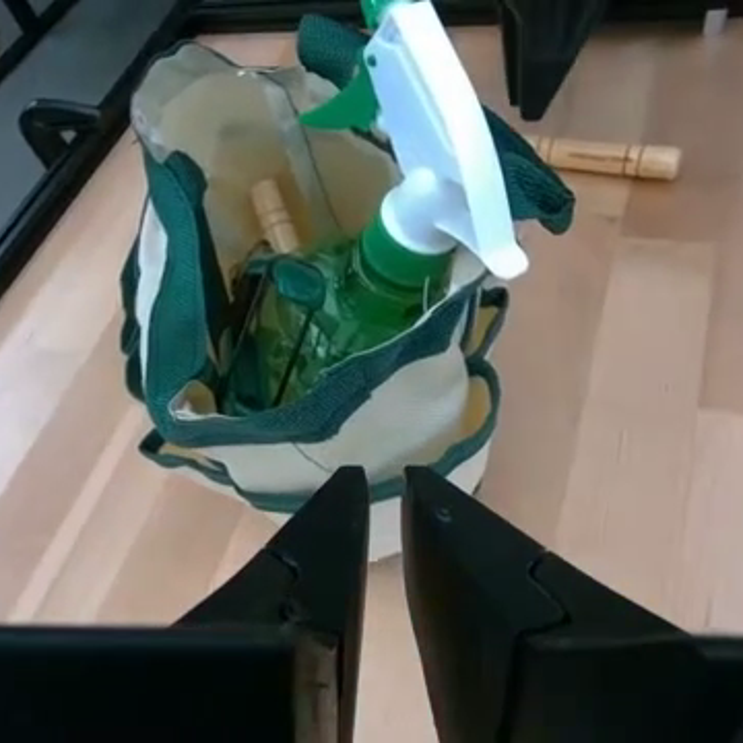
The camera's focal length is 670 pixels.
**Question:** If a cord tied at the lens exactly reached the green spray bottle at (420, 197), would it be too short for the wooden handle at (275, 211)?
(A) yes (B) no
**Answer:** (A)

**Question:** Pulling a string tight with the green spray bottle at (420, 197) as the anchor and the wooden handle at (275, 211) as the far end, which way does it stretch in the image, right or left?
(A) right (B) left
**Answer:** (B)

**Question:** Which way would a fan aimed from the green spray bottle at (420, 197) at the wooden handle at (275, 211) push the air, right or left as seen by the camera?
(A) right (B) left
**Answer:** (B)

